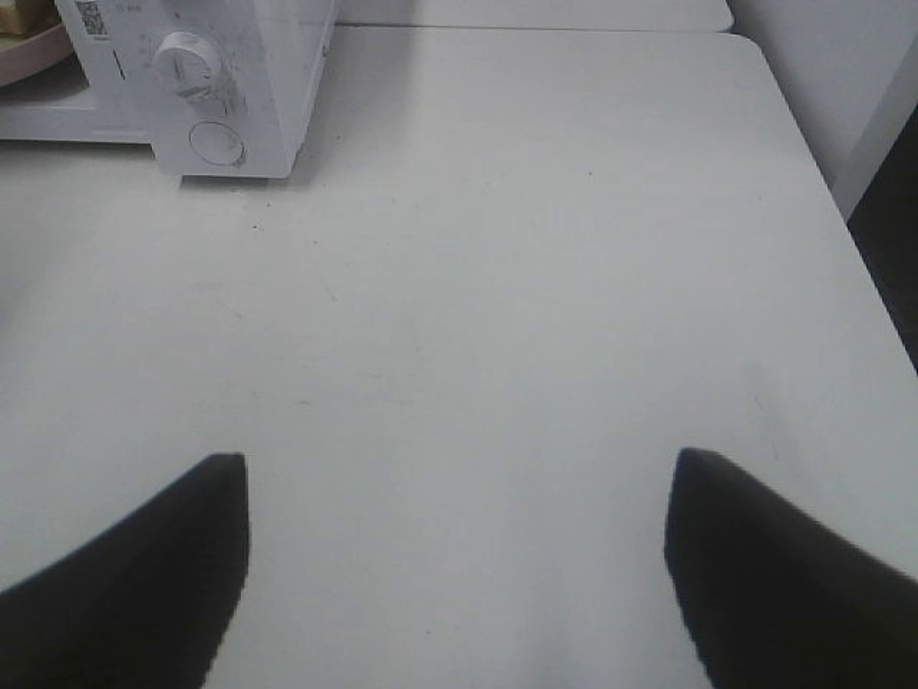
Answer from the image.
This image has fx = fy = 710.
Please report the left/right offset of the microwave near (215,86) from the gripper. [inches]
5.7 in to the left
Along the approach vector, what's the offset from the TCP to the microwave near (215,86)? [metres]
Approximately 0.379 m
